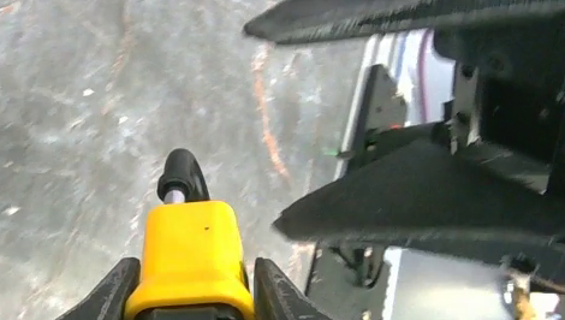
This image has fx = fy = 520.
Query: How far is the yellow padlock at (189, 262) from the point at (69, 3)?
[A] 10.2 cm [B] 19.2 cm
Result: [B]
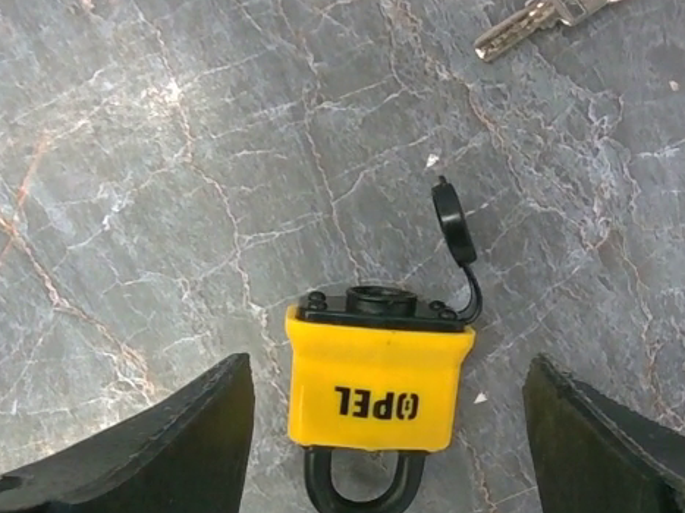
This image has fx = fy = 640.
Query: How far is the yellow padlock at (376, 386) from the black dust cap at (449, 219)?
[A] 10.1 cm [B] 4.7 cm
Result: [B]
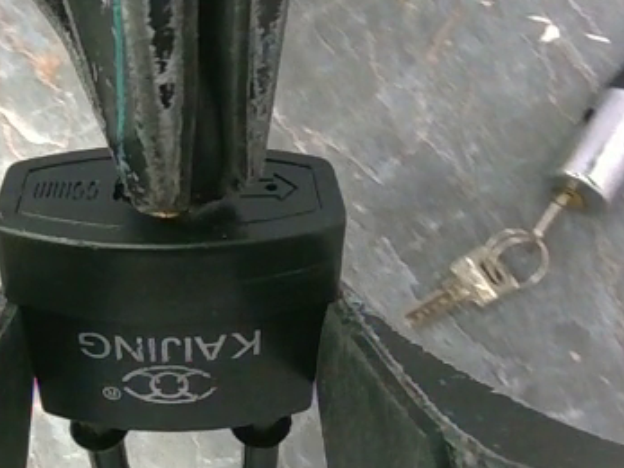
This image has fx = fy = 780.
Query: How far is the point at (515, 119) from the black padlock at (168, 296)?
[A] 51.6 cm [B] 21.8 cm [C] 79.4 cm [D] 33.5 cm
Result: [B]
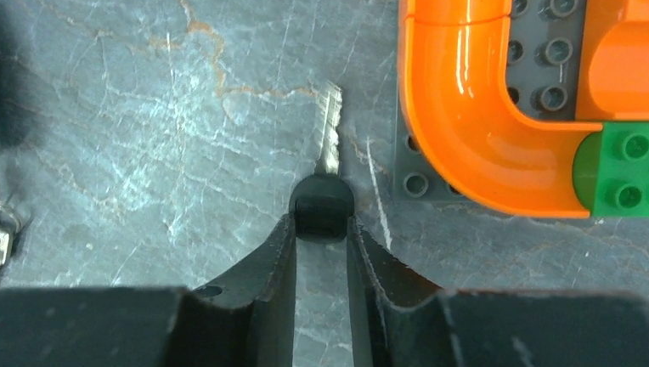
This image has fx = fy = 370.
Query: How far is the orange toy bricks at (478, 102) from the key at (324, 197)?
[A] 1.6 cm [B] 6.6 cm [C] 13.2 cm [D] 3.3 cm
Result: [B]
